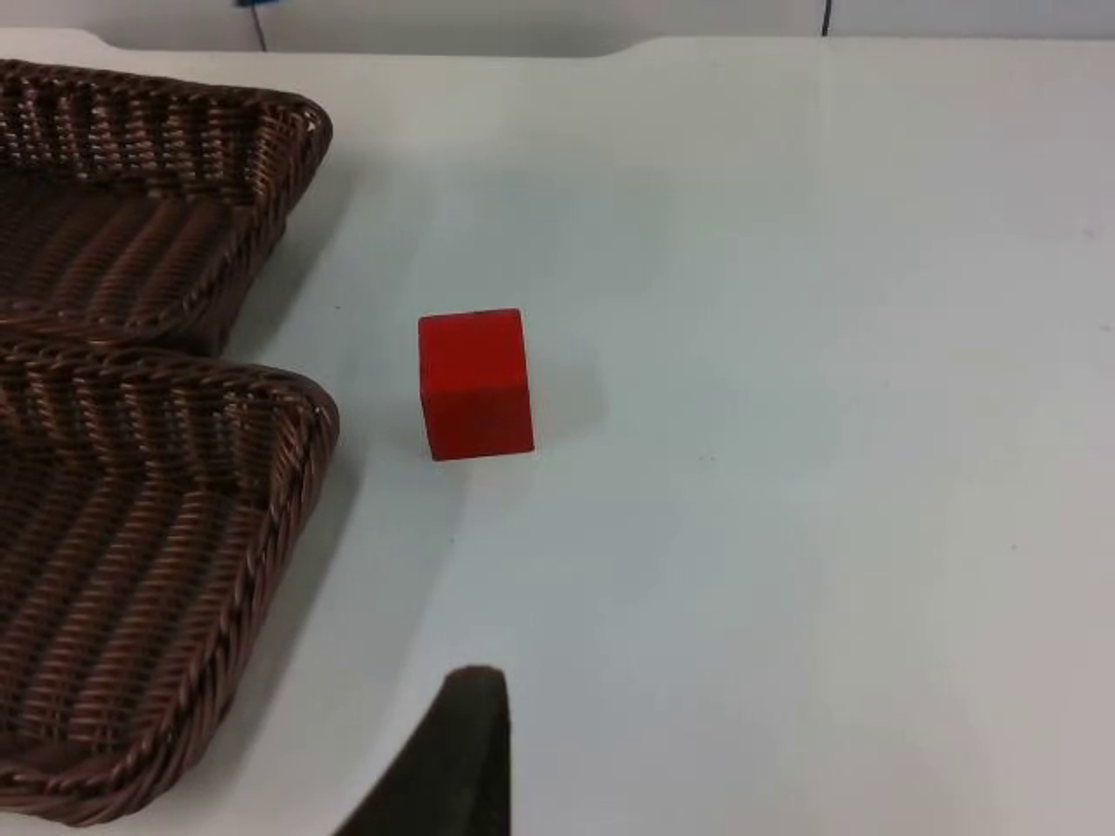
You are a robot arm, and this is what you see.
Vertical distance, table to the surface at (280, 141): 5.2 centimetres
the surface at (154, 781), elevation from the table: 5.4 centimetres
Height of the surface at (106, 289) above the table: 1.7 centimetres
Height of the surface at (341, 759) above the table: 0.0 centimetres
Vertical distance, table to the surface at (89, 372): 5.9 centimetres
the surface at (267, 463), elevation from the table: 3.0 centimetres
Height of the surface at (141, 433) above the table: 3.2 centimetres
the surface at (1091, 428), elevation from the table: 0.0 centimetres
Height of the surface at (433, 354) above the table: 4.8 centimetres
